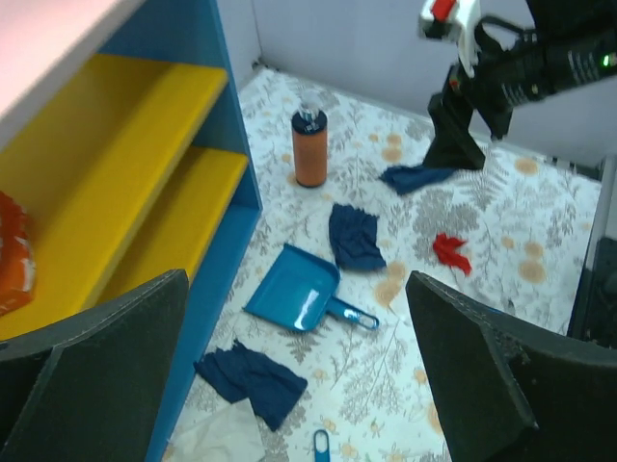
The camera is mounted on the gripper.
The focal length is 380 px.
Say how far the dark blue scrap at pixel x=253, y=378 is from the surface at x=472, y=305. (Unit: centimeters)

43.7 centimeters

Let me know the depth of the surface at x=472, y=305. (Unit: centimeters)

10.4 centimeters

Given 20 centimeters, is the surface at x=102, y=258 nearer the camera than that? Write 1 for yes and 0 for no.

0

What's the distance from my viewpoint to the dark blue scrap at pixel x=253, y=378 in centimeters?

49.1 centimeters

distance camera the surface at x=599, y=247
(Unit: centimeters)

57.2 centimeters

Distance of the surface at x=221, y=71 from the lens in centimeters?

41.2 centimeters

